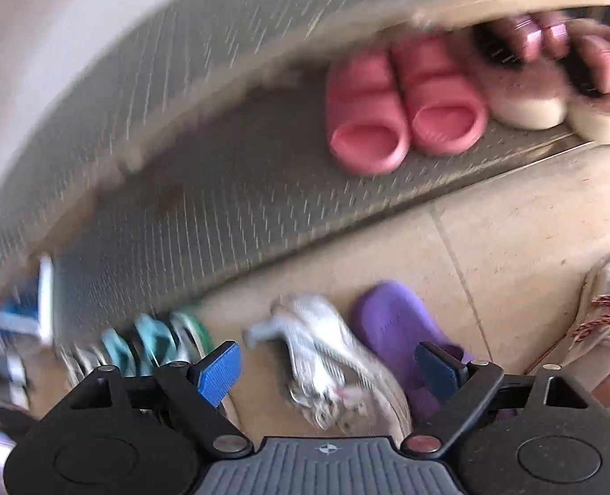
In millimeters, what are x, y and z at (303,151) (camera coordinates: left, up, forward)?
(3, 128, 432)

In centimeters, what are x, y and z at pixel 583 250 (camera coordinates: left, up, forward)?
(-33.4, 0.2, 30.1)

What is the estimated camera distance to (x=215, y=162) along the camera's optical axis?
0.492 meters

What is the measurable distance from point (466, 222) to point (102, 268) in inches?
23.38

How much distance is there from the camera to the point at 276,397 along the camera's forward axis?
387 millimetres

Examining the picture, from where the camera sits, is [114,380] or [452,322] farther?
[452,322]

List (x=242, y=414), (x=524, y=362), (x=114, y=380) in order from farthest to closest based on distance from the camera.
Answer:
(x=242, y=414)
(x=524, y=362)
(x=114, y=380)

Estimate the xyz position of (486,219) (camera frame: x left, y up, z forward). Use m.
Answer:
(-0.216, 0.036, 0.359)

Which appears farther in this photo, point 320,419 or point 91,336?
point 91,336

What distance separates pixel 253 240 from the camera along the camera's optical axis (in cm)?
41.9

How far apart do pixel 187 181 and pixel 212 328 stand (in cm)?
23.2

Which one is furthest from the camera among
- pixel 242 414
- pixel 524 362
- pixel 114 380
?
pixel 242 414

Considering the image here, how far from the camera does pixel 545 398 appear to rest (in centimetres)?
5.9

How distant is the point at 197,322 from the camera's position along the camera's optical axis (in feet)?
1.509

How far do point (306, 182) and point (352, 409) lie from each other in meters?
0.273

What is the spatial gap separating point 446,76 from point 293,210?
25.5 cm

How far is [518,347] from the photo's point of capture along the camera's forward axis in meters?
0.302

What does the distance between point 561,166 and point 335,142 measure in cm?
30.5

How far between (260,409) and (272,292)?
153 mm

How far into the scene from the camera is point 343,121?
15.23 inches

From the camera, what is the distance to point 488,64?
0.320m

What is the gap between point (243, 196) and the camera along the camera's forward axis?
447mm
